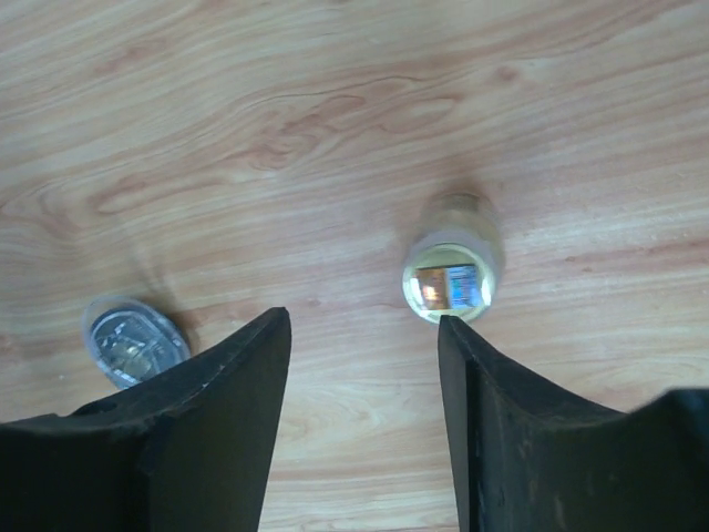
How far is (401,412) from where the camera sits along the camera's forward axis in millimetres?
331

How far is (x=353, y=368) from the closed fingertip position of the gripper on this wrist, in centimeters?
18.8

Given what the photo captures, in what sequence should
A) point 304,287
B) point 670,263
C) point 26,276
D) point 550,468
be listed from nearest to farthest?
point 550,468, point 670,263, point 304,287, point 26,276

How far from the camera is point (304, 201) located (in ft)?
0.989

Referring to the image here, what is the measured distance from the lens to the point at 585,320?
280mm

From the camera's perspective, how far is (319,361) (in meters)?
0.335

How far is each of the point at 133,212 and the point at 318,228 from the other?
13.3 cm

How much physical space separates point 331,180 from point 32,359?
0.989 feet

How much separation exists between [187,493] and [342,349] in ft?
0.838

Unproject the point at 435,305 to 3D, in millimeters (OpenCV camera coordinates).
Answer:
(34, 16, 199)

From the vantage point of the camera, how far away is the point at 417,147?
274mm

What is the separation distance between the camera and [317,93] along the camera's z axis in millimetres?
279

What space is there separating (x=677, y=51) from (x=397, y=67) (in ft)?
0.470

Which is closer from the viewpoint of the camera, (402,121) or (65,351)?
(402,121)

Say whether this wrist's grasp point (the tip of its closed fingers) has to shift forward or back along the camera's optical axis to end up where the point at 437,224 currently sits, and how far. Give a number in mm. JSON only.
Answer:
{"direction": "forward", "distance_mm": 79}

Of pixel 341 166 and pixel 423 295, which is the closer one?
pixel 423 295

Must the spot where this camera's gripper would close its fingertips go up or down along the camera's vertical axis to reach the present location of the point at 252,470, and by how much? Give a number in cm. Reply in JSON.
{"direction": "down", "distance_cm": 2.8}

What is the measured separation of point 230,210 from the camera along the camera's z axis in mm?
316

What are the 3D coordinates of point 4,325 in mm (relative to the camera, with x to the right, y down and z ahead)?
(-282, 48, 397)

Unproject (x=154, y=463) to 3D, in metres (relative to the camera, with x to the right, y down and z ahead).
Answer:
(-0.026, 0.026, 0.063)

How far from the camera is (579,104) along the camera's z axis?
246mm

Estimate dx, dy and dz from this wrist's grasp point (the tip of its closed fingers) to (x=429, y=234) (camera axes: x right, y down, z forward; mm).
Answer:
(32, -32, 67)

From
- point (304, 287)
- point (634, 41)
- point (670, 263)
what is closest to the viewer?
point (634, 41)

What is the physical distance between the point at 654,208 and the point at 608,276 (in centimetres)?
4.5

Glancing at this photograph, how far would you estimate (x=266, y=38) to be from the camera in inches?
10.90

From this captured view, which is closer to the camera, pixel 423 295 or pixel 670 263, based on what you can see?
pixel 423 295

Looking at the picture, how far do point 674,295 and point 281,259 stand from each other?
0.786ft
